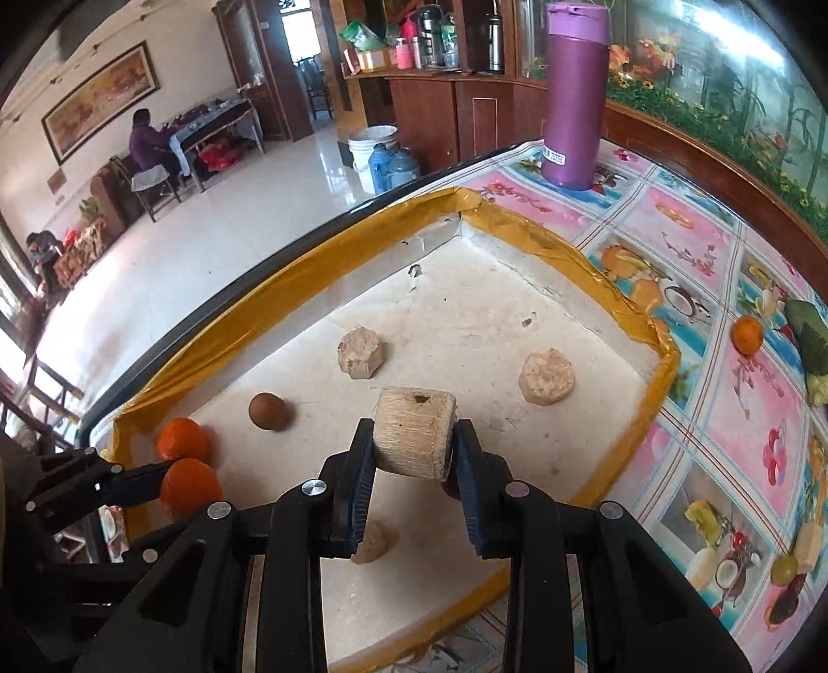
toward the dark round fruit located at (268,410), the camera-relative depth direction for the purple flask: closer
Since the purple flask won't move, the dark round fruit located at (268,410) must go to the right in the image to meet it.
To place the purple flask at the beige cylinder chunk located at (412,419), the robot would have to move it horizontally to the left in the image.
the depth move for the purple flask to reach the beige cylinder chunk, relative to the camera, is closer
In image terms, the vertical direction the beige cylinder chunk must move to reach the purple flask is up.
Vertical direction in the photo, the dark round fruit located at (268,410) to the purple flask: up.
